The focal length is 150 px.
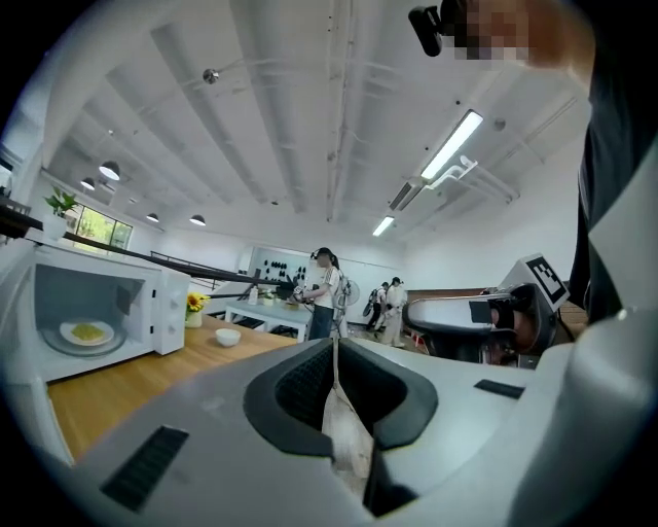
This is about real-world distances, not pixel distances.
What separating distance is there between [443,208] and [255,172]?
14.912 ft

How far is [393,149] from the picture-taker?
2145mm

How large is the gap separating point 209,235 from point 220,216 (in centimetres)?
80.2

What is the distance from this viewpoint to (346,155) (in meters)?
2.444

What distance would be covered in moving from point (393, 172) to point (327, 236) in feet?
9.891

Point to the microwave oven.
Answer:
(155, 309)

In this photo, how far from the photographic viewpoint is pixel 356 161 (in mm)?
2605

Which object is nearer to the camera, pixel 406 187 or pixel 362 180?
pixel 406 187

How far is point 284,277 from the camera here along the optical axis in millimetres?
6044

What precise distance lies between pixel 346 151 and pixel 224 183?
379.2cm

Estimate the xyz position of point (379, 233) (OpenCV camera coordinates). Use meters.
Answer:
(1.329, -0.825, 4.206)

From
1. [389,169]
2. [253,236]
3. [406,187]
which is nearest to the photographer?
[406,187]

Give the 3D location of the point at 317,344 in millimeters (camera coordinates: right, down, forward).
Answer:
(-10, 55, 98)

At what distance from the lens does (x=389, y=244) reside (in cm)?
515.8

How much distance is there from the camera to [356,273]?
4.967 meters

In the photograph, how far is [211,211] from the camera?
483.2cm

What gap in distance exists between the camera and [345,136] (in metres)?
2.047

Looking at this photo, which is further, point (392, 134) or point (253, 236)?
point (253, 236)
